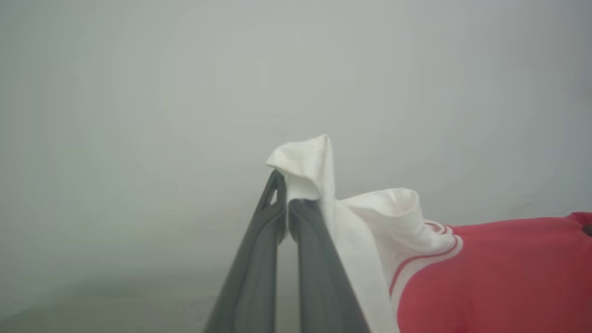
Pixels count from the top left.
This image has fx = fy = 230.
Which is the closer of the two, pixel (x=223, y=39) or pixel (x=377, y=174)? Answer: Pixel (x=223, y=39) is closest.
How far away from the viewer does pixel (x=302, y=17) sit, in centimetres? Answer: Somewhere near 35.5 cm.
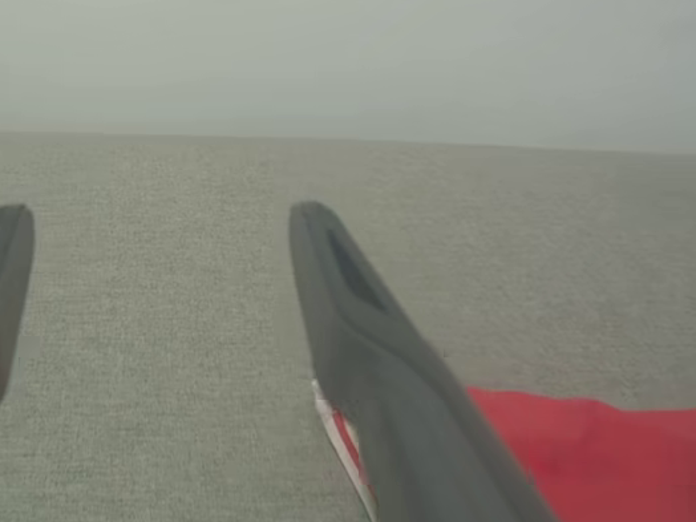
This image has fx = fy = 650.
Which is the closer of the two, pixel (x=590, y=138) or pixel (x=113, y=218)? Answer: Pixel (x=113, y=218) is closest.
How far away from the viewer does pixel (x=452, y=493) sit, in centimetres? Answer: Somewhere near 6.8 cm.
